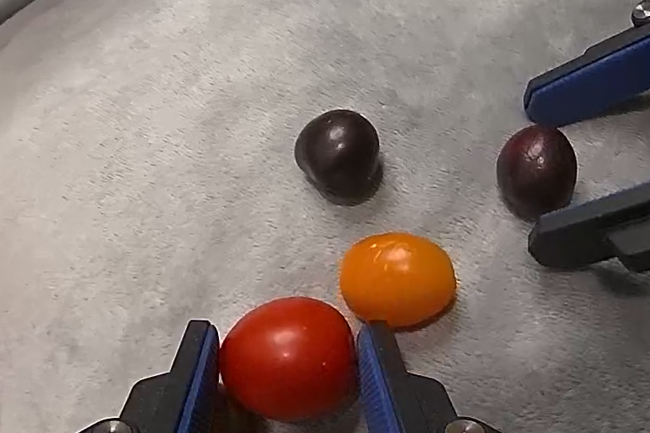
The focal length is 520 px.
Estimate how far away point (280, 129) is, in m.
0.166
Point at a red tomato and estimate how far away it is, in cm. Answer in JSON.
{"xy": [287, 358], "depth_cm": 10.8}
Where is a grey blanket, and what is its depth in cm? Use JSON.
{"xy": [100, 177], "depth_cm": 17.6}
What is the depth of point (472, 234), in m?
0.135
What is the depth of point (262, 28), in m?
0.188
